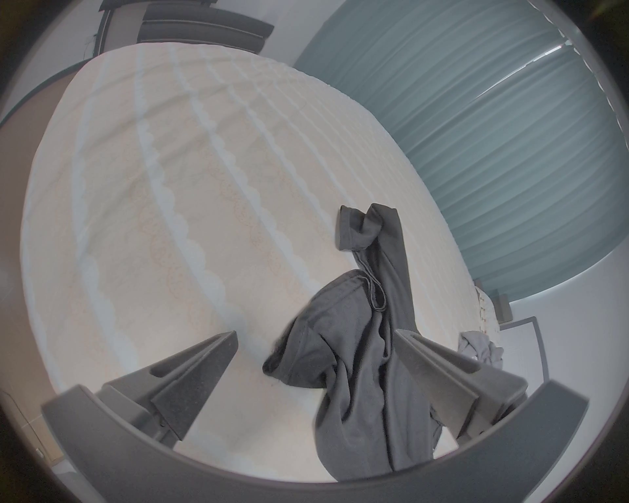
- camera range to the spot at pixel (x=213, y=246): 12 cm
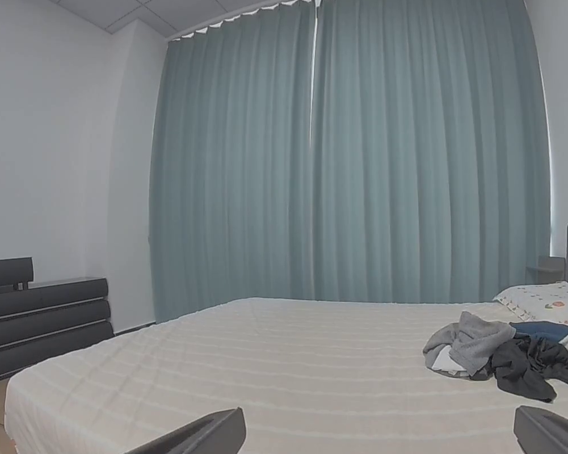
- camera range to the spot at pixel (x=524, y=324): 63 cm
